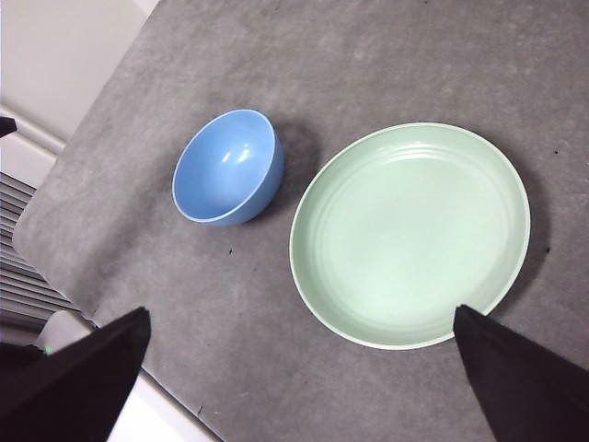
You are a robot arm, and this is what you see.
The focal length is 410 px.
In camera coordinates, the spot at (314, 347) has a depth of 14.2 in.
In camera coordinates, the spot at (170, 379) has a depth of 16.7 in.
In camera coordinates, the spot at (368, 399) has a depth of 12.7 in.
In camera coordinates, the spot at (147, 139) has a depth of 24.7 in.
